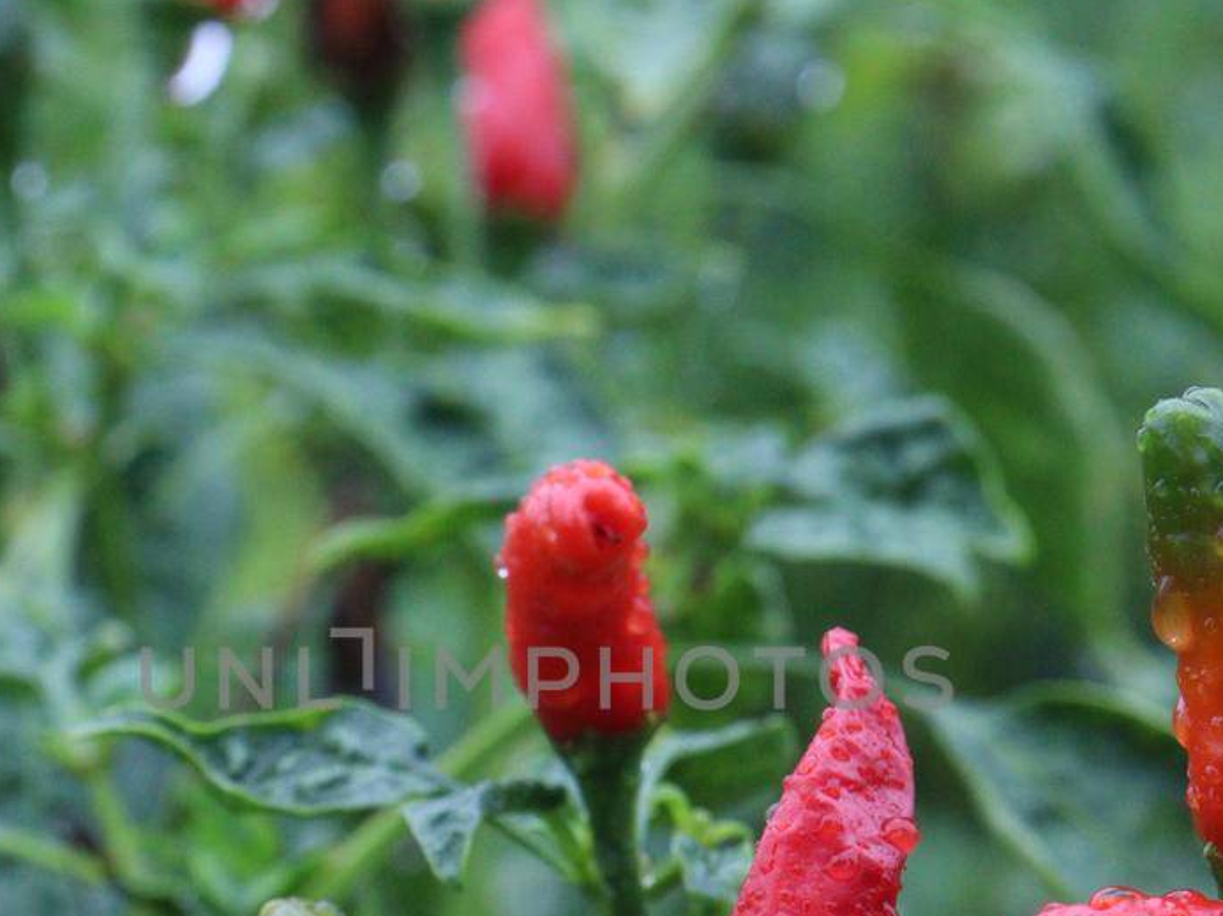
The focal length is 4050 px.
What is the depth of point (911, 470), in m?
0.279
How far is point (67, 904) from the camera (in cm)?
29.0
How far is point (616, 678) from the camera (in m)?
0.223
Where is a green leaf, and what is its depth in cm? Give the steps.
Location: (295, 754)
Opposite edges: (73, 731), (440, 772)
Size in pixels = √((440 − 73)² + (772 − 731)²) = 369 px
Physical size ≈ 2.2 cm
Depth = focal length × physical size ÷ size in pixels = 4050 × 2.2 ÷ 369 = 24.1 cm
